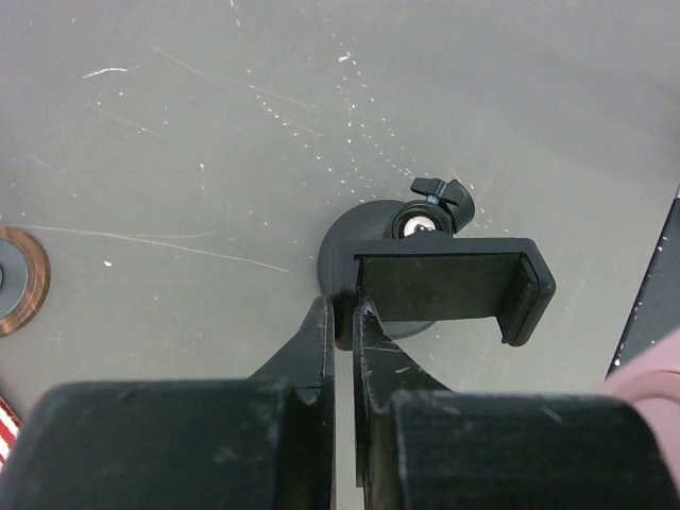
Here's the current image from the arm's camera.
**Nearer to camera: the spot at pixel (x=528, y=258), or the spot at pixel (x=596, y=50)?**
The spot at pixel (x=528, y=258)

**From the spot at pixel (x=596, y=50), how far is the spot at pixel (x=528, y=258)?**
Roughly 344 mm

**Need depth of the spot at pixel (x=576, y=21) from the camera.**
Roughly 379 mm

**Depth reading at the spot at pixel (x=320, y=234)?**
Roughly 347 mm

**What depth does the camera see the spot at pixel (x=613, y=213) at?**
Roughly 345 mm

